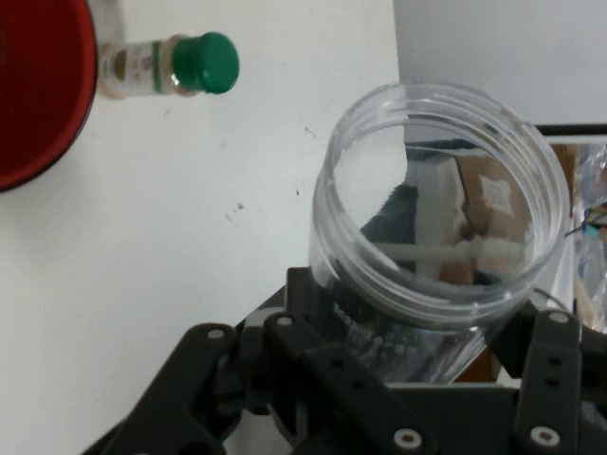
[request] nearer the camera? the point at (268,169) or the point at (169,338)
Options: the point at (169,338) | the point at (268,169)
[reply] the point at (169,338)
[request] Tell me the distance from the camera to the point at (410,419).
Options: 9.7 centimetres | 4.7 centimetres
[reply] 9.7 centimetres
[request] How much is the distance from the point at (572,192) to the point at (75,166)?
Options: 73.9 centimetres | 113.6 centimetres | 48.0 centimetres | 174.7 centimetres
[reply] 113.6 centimetres
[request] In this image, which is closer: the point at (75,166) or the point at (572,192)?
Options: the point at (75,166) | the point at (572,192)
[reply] the point at (75,166)
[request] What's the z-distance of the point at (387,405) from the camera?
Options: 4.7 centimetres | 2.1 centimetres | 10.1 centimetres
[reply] 10.1 centimetres
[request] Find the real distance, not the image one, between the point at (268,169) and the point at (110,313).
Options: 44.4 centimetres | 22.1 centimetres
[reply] 22.1 centimetres
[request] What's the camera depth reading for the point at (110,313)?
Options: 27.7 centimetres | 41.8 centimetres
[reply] 41.8 centimetres
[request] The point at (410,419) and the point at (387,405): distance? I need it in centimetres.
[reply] 0.5 centimetres
